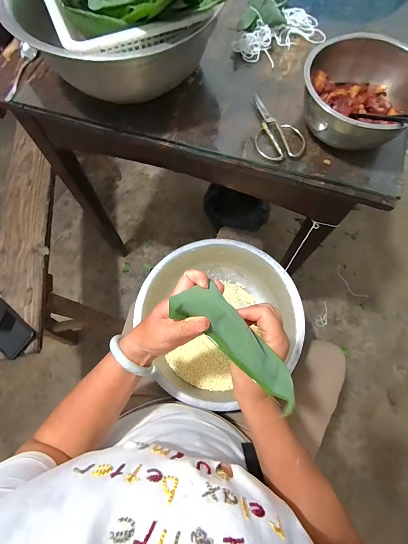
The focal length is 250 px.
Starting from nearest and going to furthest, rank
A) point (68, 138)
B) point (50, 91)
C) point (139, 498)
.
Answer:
1. point (139, 498)
2. point (50, 91)
3. point (68, 138)

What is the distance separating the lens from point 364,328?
1.110 metres

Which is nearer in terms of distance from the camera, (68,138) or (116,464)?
(116,464)

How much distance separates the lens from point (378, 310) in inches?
43.71

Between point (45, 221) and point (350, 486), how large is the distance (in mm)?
1361

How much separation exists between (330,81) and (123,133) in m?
0.358

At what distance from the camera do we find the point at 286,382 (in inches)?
10.13

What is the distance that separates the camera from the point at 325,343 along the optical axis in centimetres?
66.1

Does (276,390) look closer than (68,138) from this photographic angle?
Yes

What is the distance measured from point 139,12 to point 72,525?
0.545 metres

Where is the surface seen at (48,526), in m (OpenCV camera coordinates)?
(-0.121, 0.198, 0.197)

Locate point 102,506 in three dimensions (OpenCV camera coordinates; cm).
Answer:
(-8.7, 20.1, 21.6)

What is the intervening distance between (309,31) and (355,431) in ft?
4.096

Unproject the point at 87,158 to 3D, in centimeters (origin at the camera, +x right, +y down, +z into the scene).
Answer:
(-58.4, -57.1, 126.6)

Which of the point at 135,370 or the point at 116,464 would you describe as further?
the point at 135,370

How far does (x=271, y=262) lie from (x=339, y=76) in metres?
0.346

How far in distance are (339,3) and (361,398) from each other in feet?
4.027

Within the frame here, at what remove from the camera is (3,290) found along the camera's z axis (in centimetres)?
67.2

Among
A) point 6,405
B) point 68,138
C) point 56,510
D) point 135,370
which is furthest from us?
point 6,405

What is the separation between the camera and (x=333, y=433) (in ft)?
3.208

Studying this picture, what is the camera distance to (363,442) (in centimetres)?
96.1

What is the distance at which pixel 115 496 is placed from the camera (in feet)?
0.747

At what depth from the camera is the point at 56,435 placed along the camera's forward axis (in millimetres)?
340
